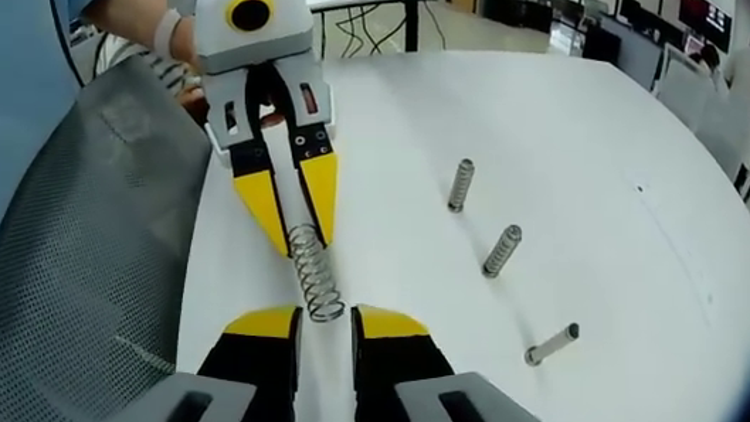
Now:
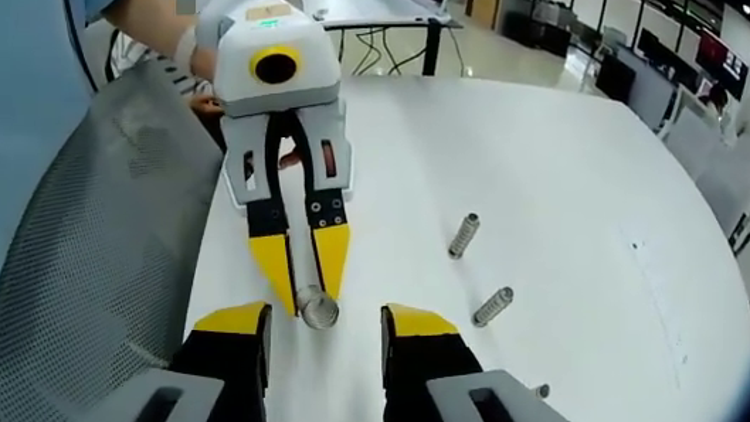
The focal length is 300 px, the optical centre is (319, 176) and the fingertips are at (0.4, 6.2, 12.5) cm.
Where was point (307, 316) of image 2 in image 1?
[302, 259]
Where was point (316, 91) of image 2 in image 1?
[292, 38]
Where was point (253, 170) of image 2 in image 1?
[234, 120]
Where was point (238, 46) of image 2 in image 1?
out of view
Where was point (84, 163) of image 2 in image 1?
[72, 153]
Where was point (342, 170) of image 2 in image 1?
[323, 107]
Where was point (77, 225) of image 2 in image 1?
[67, 213]
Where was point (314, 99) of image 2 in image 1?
[290, 48]
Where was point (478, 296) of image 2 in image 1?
[484, 246]
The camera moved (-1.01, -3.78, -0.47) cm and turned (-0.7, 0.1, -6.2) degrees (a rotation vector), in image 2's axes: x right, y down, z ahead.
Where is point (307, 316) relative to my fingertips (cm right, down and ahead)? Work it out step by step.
Match in image 1: (302, 259)
Lens distortion: too large to triangulate
Estimated depth ≈ 15.2 cm
Right of the camera ≈ -0.6 cm
Down from the camera ≈ 7.7 cm
From the fingertips = (right, down, depth) - fingertips = (-0.6, 7.7, 15.2) - (0.4, 6.2, 12.5) = (-1.0, 1.5, 2.7) cm
If I closed now, would that point be between the fingertips? no
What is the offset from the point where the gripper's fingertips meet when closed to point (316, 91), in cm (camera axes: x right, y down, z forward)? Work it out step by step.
Match in image 1: (292, 38)
Lens distortion: too large to triangulate
Estimated depth ≈ 17.0 cm
Right of the camera ≈ -0.2 cm
Down from the camera ≈ -5.0 cm
From the fingertips = (right, down, depth) - fingertips = (-0.2, -5.0, 17.0) - (0.4, 6.2, 12.5) = (-0.6, -11.2, 4.5) cm
If I closed now, would that point be between the fingertips? no
